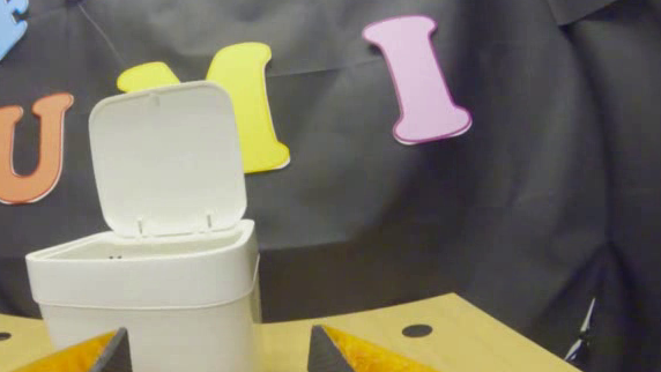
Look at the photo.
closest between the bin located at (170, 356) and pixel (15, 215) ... the bin located at (170, 356)
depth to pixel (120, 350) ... 11.7 centimeters
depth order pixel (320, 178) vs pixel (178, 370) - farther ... pixel (320, 178)
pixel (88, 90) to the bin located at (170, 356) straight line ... 75.0 centimeters
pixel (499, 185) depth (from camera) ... 71.5 centimeters
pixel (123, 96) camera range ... 39.1 centimeters
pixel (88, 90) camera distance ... 69.4 centimeters
